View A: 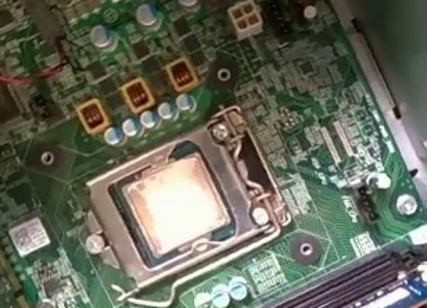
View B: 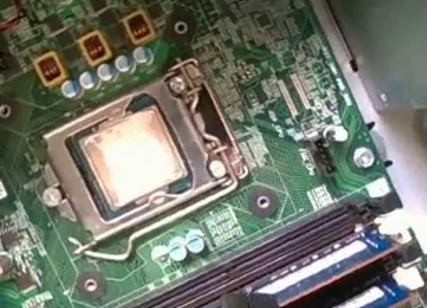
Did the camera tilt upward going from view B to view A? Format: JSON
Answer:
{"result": "yes"}
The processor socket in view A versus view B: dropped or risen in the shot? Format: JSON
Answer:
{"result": "dropped"}
